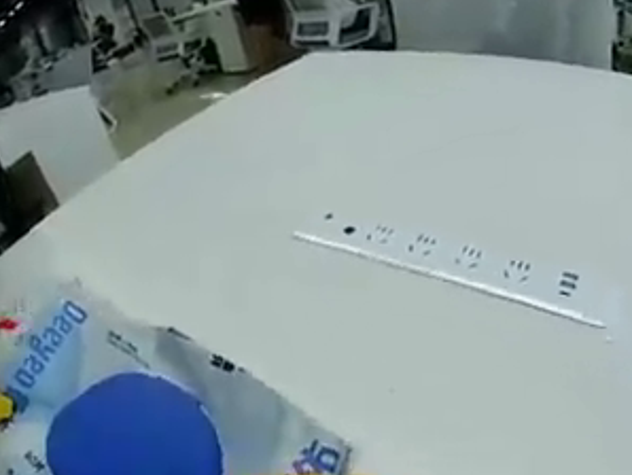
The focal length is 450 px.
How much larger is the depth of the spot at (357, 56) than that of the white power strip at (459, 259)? Close to 593 mm.
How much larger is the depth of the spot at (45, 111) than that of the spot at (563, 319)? Close to 1485 mm.
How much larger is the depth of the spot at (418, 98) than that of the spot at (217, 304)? Close to 280 mm.
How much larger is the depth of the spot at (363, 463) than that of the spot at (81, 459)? Close to 61 mm.
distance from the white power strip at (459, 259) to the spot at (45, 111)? Somewhere around 2067 mm.
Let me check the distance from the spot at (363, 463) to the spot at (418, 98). About 560 mm.
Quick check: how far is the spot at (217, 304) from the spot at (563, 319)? Around 275 mm.
